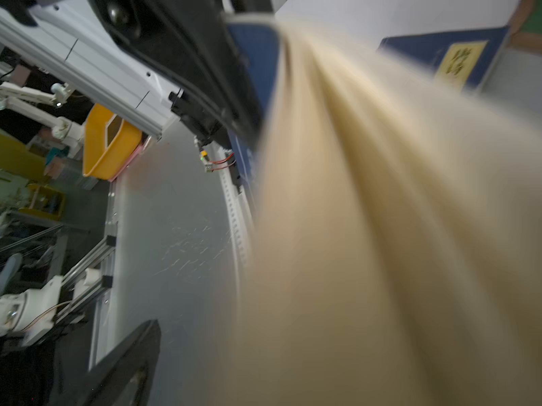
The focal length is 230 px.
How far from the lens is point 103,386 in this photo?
6.2 cm

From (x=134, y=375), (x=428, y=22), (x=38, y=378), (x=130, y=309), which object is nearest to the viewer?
(x=134, y=375)

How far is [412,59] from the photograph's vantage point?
28.8 centimetres

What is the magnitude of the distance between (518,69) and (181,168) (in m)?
0.566

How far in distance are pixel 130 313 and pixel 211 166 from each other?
0.345 metres

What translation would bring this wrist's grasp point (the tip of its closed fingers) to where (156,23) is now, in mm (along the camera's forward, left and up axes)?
(-10, 40, 115)

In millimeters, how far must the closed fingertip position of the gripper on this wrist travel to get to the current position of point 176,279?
388

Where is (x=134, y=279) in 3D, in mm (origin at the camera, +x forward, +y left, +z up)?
(506, 312, -165)

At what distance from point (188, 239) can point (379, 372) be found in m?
0.421

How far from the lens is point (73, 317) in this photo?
622mm

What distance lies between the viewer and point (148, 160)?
66.8cm

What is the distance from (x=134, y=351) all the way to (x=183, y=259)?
1.271 ft

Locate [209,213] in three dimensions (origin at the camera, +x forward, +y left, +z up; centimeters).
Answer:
(43.8, 12.2, -2.0)

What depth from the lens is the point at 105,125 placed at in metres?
0.858

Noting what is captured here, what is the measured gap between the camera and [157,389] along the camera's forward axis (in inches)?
14.39

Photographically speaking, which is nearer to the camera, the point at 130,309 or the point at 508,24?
the point at 508,24

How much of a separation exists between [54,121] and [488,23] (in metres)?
1.420

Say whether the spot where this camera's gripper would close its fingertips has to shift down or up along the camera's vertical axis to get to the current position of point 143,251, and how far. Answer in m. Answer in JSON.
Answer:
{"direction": "down", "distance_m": 0.057}

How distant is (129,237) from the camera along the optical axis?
0.582 m

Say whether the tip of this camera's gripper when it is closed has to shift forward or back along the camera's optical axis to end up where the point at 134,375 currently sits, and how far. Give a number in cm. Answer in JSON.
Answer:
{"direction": "back", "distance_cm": 1.7}

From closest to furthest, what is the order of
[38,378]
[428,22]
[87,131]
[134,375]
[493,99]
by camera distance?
[134,375] < [493,99] < [428,22] < [38,378] < [87,131]

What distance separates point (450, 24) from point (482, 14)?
0.029 metres

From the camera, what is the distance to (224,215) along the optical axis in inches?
16.33

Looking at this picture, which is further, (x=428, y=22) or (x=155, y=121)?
(x=155, y=121)

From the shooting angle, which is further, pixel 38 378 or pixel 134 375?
pixel 38 378

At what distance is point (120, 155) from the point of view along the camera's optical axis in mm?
684

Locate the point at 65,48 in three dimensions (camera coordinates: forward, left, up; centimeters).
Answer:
(48.8, 46.2, 32.4)
